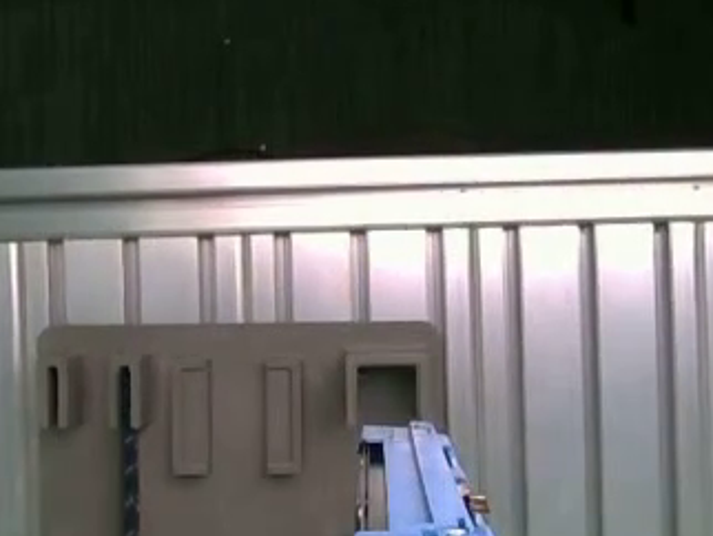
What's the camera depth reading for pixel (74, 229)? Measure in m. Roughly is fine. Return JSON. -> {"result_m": 0.46}
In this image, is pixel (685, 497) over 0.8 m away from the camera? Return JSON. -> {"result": false}
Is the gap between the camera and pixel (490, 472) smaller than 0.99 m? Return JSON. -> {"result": true}
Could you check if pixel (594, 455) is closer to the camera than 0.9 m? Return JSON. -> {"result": true}
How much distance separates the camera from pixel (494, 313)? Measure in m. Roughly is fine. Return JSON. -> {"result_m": 0.46}
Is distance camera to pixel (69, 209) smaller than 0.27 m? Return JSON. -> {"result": false}
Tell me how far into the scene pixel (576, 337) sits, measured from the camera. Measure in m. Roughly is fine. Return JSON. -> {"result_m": 0.46}
